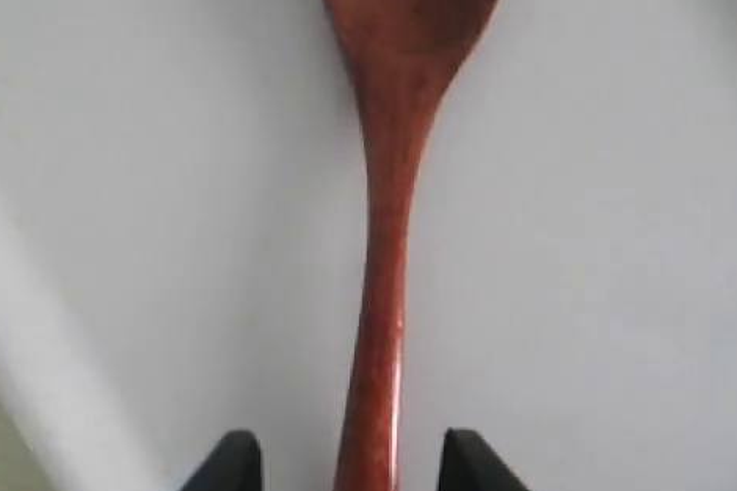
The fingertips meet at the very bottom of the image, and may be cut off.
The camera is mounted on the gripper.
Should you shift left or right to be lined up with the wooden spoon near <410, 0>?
right
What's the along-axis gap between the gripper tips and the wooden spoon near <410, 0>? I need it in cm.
5.8 cm
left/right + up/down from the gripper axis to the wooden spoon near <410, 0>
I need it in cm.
right 1.2 cm and up 7.0 cm
